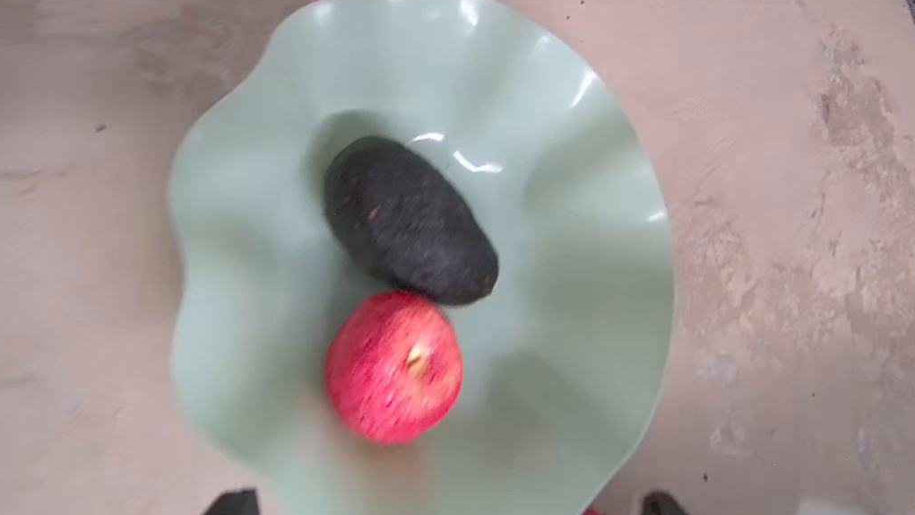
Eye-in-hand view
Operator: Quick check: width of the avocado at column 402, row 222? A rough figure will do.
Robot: Around 2in across.
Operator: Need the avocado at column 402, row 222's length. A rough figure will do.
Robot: That's around 3in.
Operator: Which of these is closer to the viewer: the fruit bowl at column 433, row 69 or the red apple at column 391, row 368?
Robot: The red apple, by the look of it.
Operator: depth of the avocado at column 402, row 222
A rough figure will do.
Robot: Maybe 10in.
